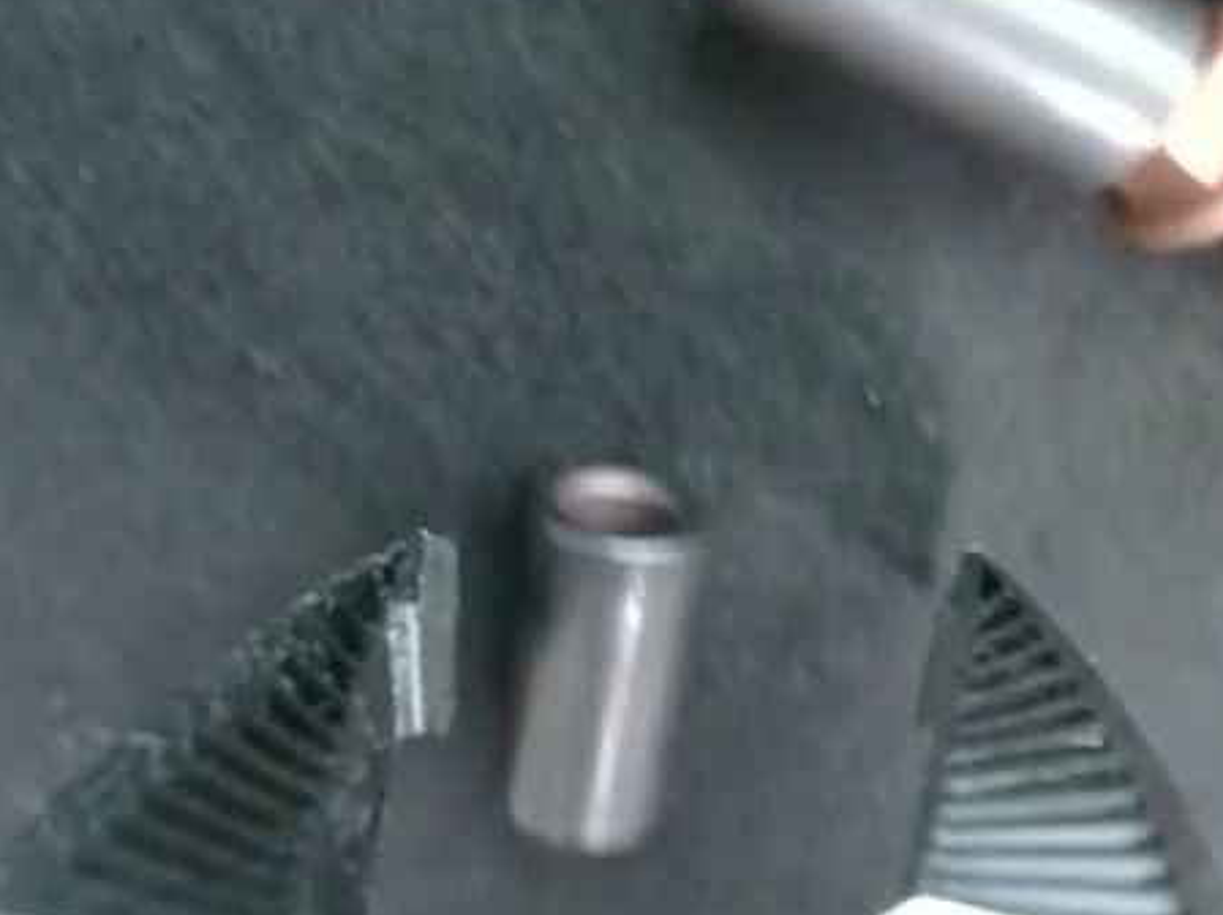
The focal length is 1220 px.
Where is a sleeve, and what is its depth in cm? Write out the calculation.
Location: (603, 652)
Endpoints: (580, 850), (630, 467)
Size in the image = sqrt((630 - 580)^2 + (850 - 467)^2) = 386 px
True size ≈ 4.1 cm
Depth = focal length * true size / size in the image = 1220 * 4.1 / 386 = 13.0 cm
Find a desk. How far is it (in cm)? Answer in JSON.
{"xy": [55, 156], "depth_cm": 11.4}
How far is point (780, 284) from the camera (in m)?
0.116
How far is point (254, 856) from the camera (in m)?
0.089
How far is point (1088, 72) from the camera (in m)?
0.093
